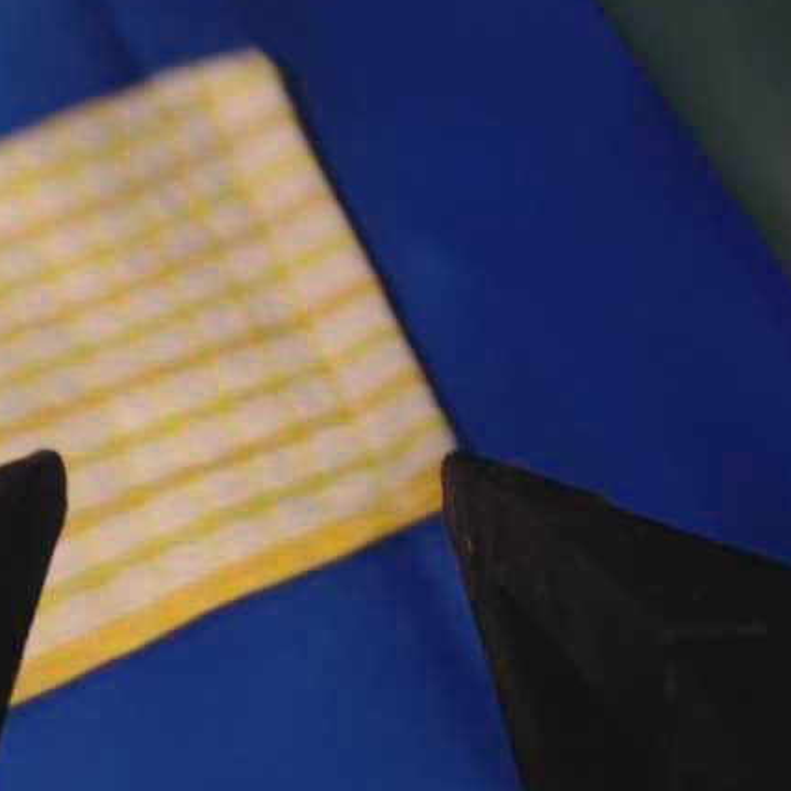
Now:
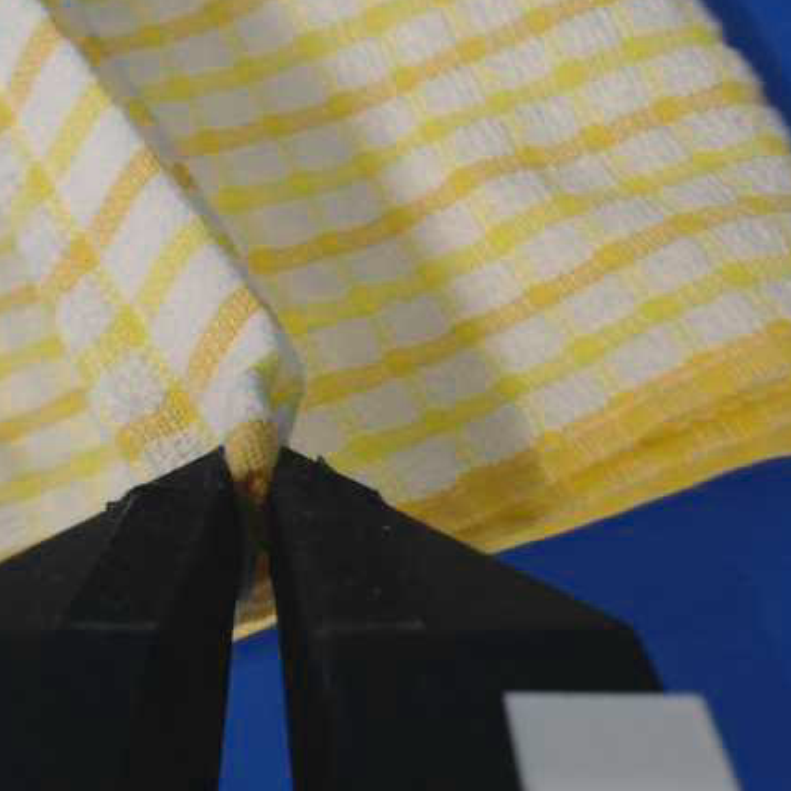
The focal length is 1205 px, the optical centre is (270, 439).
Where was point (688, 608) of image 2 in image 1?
out of view
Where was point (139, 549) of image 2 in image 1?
on the gripper
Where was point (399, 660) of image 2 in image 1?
on the gripper
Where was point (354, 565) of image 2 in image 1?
on the gripper
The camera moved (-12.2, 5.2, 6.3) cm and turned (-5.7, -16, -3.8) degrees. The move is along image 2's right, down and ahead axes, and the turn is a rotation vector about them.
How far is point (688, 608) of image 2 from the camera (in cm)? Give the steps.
Same point in image 1: out of view, so can't triangulate
Estimated depth ≈ 21.5 cm
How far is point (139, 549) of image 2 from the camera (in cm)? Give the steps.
Same point in image 1: it moves with the camera, so can't triangulate
Estimated depth ≈ 10.7 cm
